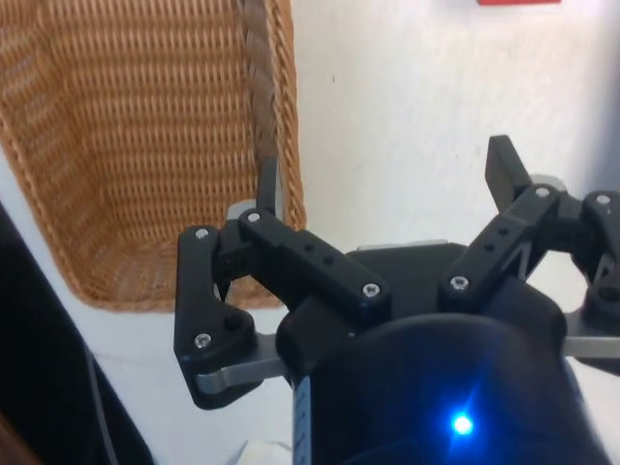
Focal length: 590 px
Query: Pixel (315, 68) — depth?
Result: 0.43 meters
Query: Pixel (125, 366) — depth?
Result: 0.67 meters
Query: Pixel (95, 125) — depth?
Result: 0.45 meters
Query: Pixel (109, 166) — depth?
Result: 0.47 meters
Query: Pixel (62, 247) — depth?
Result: 0.46 meters
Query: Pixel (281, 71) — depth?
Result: 0.36 meters
